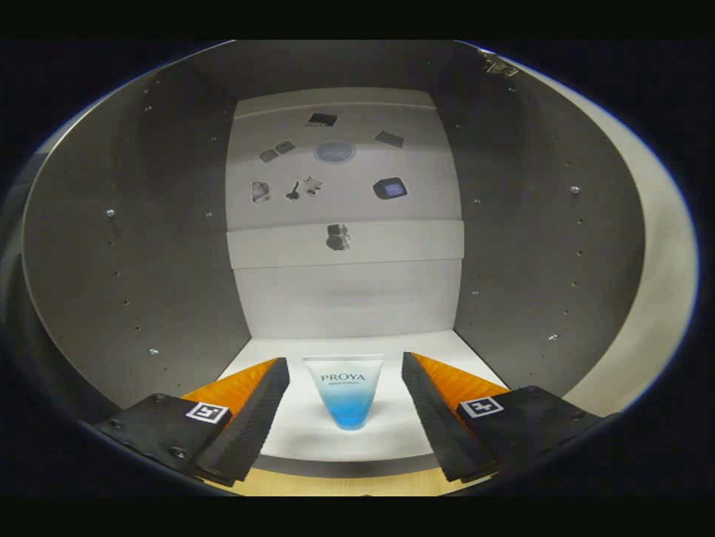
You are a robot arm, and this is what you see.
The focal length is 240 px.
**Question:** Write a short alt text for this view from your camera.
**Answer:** Fisheye view of two orange-and-black gripper fingers on either side of a small cosmetic-style tube inside a grey-walled enclosure.

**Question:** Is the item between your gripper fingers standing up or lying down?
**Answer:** It is standing upright on its narrower end.

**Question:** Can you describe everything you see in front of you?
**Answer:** I see a white and blue PROYA tube on a white surface between my two gripper fingers, which have orange and black parts and black-and-white square markers. Dark grey panels with small screws or holes rise on both sides, and the pale back wall has several dark pictures or stickers and a round grille-like pattern on it.

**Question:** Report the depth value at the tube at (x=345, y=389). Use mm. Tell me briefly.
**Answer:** 161 mm or so.

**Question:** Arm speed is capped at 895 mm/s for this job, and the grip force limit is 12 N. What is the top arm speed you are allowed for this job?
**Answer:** My arm speed is capped at 895 mm/s.

